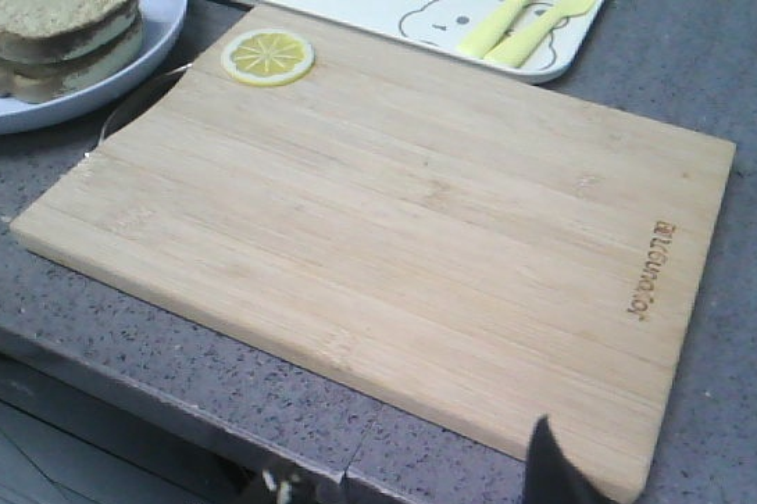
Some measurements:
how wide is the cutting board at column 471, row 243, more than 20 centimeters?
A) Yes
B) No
A)

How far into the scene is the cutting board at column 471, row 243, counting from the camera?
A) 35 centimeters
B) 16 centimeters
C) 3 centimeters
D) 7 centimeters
A)

